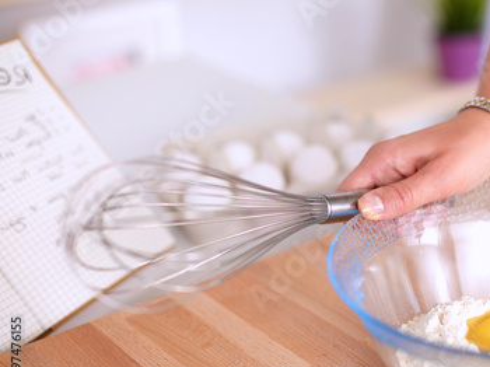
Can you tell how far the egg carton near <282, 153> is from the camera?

Approximately 108.6 centimetres

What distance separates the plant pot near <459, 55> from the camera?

Approximately 169.2 centimetres

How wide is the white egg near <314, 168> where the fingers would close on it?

Approximately 4.4 centimetres

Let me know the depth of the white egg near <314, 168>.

Approximately 105.2 centimetres

